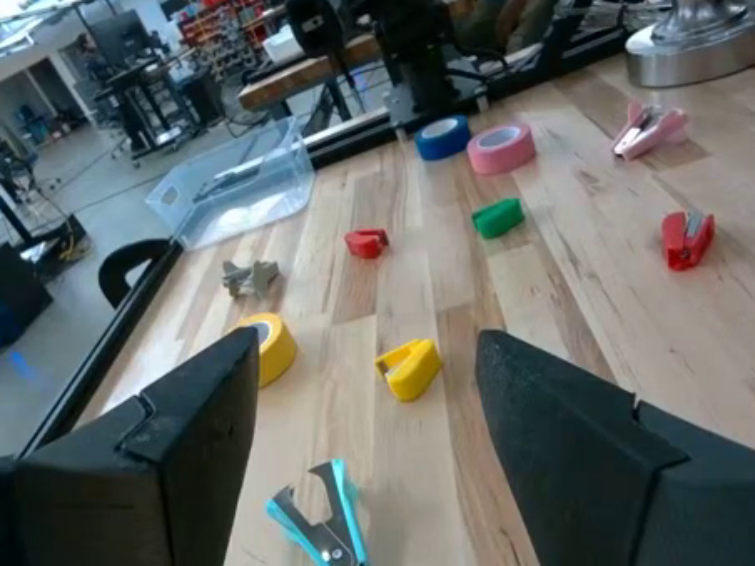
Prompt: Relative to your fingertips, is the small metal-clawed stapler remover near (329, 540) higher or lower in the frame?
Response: lower

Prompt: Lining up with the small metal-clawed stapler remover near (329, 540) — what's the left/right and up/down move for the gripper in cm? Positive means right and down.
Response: -0.8, +15.0

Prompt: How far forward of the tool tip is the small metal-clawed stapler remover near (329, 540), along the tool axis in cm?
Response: 9.8

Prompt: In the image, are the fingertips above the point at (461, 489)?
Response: yes

